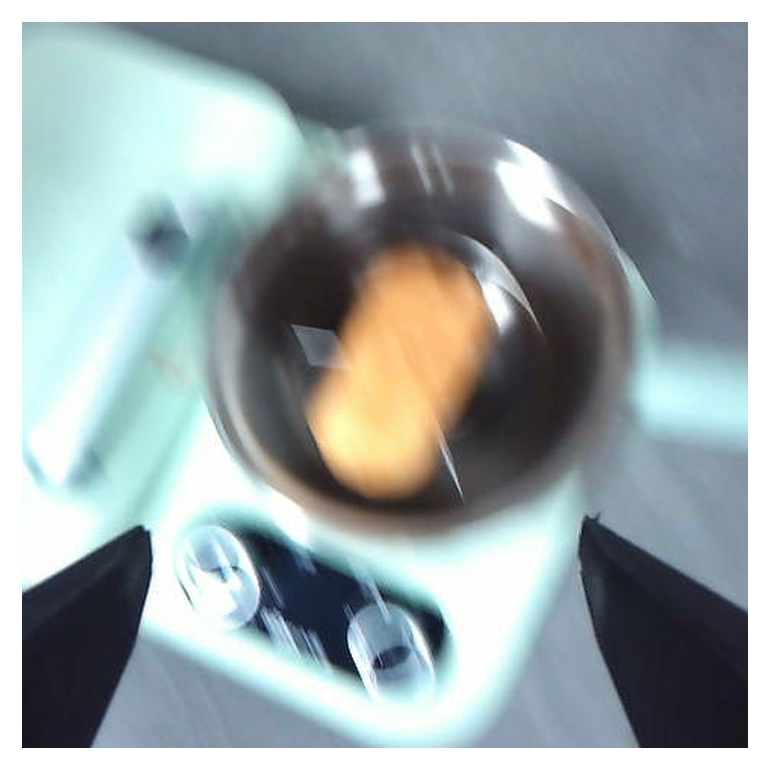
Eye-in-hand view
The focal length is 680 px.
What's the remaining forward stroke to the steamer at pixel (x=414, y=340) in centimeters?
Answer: 13.0 centimeters
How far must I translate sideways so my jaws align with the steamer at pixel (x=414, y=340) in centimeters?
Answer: Right 1.7 centimeters
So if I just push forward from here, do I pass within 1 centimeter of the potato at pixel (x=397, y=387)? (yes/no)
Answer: No
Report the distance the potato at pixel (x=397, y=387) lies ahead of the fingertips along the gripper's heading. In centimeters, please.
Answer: 12.3 centimeters
